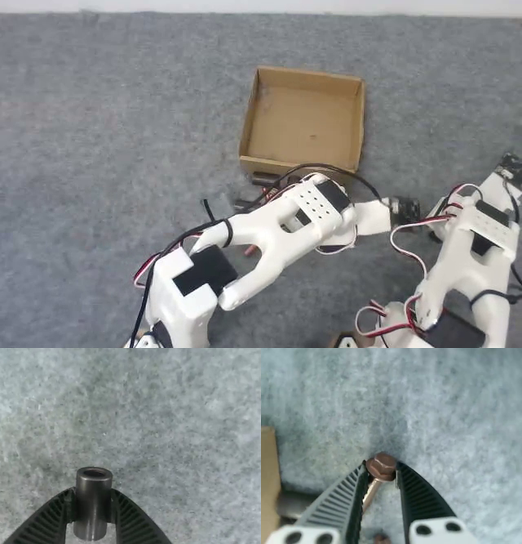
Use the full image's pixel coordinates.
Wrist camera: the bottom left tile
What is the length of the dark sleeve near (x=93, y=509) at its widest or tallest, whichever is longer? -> Approx. 1.5 in
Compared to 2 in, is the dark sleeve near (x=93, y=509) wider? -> No
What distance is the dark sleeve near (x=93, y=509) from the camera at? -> Approx. 4.4 in
